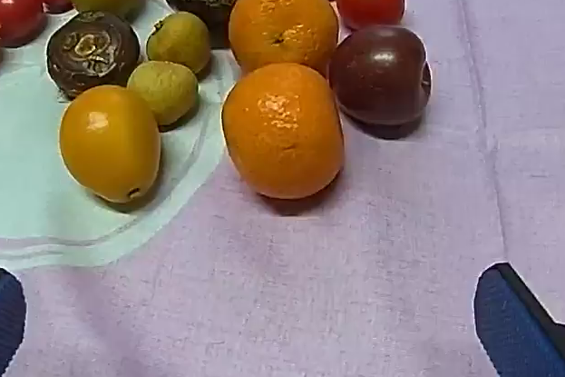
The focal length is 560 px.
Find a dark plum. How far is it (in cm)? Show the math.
Pixel: (381, 75)
Edges: (379, 26), (379, 130)
Size in pixels = 130 - 26 = 104 px
Actual size ~ 3.8 cm
Distance from the camera = focal length * actual size / size in pixels = 560 * 3.8 / 104 = 20.5 cm
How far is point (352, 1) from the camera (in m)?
0.243
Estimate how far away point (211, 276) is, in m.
0.176
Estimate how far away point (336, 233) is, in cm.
18.2
